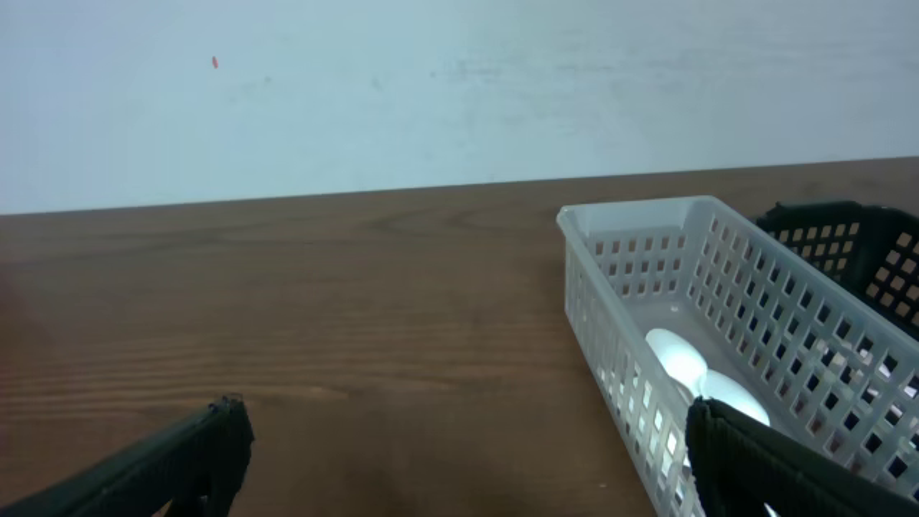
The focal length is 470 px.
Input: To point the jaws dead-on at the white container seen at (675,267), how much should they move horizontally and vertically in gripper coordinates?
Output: Right 17.3 cm, down 10.2 cm
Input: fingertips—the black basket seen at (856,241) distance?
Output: 39.8 cm
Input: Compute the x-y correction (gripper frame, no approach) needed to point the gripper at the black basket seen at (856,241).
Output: Right 30.0 cm, down 7.1 cm
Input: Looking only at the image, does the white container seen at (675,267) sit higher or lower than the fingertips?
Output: Higher
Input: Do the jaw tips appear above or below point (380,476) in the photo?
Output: Above
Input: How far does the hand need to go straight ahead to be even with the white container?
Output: 26.8 cm
